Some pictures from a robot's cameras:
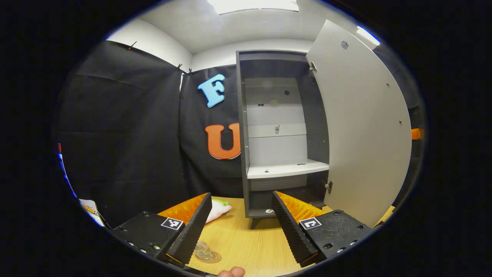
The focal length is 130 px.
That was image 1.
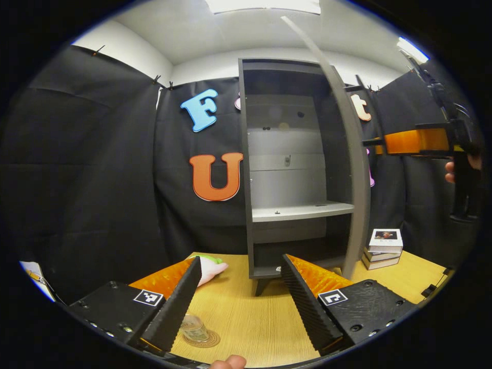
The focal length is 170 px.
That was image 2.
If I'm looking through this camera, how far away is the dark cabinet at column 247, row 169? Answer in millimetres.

419

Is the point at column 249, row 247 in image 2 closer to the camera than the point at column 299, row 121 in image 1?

yes

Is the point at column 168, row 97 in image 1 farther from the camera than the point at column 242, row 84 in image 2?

yes

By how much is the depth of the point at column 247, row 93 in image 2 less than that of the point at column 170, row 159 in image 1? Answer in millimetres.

132

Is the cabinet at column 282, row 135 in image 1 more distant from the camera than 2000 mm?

no

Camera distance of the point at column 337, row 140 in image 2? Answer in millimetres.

543

